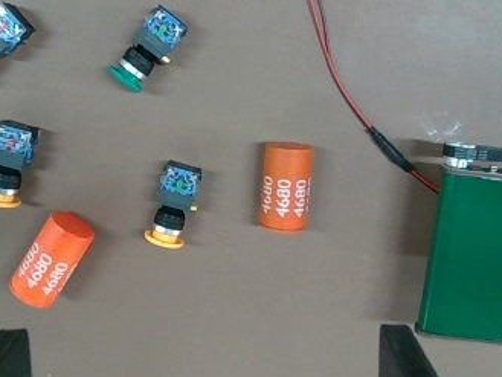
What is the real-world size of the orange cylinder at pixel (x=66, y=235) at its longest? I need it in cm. 9.0 centimetres
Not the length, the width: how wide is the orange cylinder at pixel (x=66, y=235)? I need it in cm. 4.5 centimetres
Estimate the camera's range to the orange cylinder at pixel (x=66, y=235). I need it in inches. 21.3 inches
